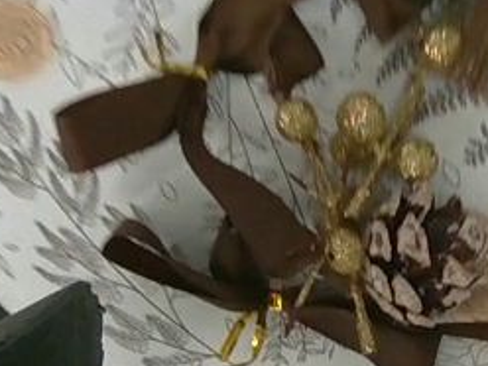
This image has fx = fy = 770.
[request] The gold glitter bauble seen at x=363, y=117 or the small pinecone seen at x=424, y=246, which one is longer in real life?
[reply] The small pinecone.
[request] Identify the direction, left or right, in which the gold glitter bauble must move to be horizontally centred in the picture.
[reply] Left.
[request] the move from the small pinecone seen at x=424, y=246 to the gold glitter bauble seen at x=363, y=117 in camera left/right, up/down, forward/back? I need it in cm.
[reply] Left by 1.5 cm; up by 3.9 cm; forward by 2.7 cm.
